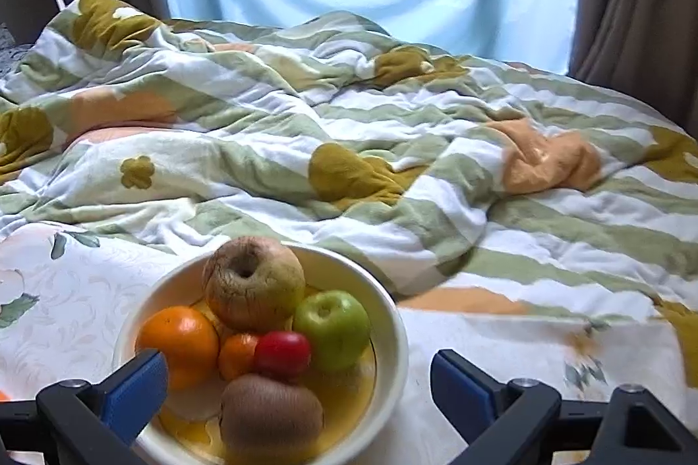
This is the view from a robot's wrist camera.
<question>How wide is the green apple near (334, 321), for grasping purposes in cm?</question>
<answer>about 4.2 cm</answer>
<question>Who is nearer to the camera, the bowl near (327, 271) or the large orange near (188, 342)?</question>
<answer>the large orange</answer>
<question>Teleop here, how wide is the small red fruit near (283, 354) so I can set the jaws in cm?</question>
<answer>about 3.4 cm</answer>
